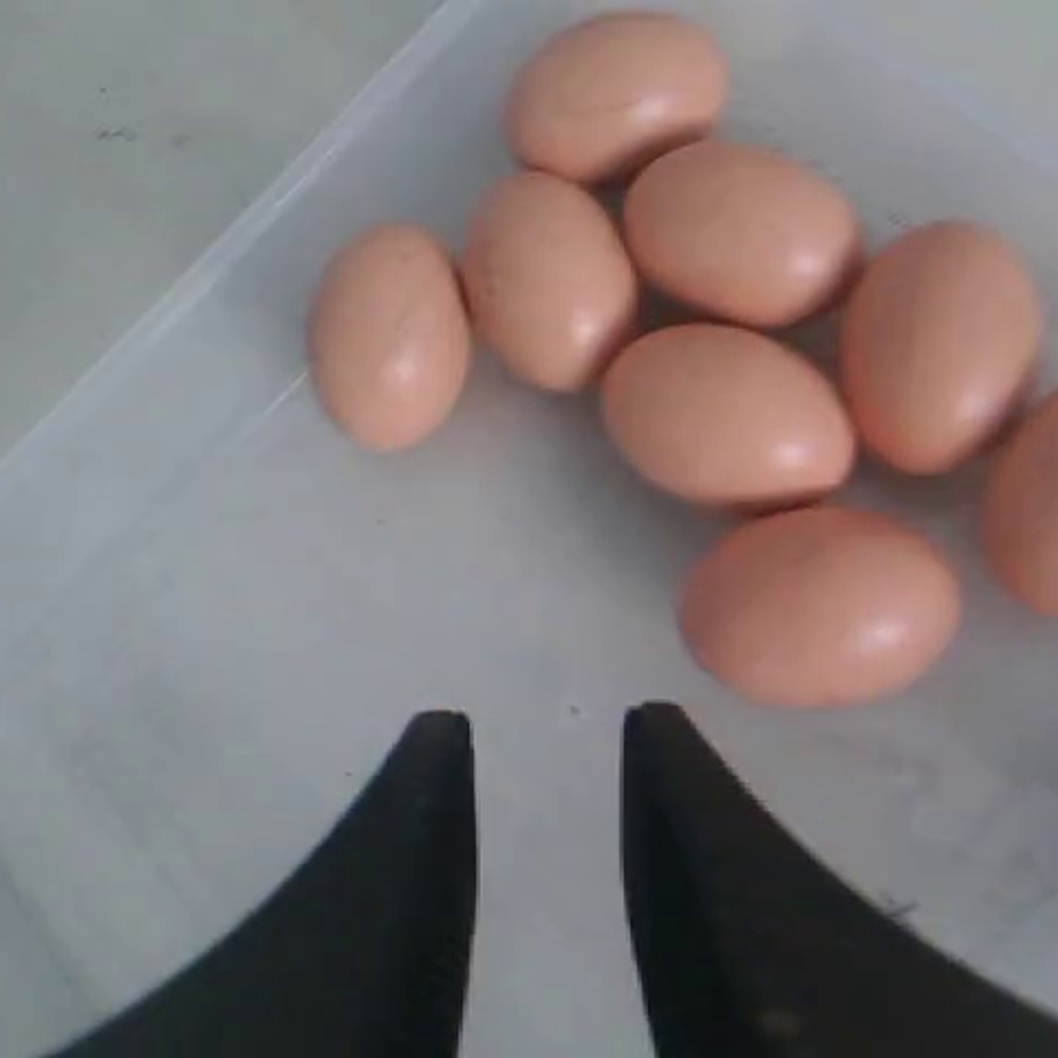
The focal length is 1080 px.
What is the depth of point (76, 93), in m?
0.36
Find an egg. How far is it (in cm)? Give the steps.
Location: (724, 406)
Edges: (602, 414), (847, 414)
Span in the image = 847 − 602 = 245 px
Real span ≈ 5.4 cm
Distance from the camera = focal length × real span / span in the image = 1080 × 5.4 / 245 = 23.8 cm
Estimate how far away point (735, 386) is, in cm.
23.4
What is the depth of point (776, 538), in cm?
22.5
